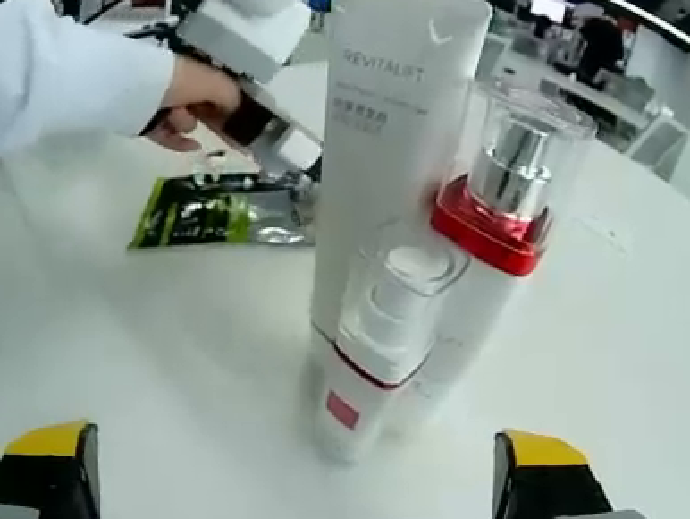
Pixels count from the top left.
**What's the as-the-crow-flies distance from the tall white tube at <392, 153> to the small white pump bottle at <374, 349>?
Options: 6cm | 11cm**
6cm

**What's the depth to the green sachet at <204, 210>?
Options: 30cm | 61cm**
30cm

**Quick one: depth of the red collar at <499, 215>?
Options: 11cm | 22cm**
11cm

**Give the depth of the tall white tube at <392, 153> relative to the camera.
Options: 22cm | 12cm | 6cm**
12cm

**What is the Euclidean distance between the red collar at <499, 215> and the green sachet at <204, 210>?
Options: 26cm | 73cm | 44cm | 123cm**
26cm

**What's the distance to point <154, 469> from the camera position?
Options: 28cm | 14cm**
14cm

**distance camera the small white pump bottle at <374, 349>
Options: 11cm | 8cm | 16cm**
11cm

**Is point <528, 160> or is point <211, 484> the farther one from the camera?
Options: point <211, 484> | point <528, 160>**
point <211, 484>

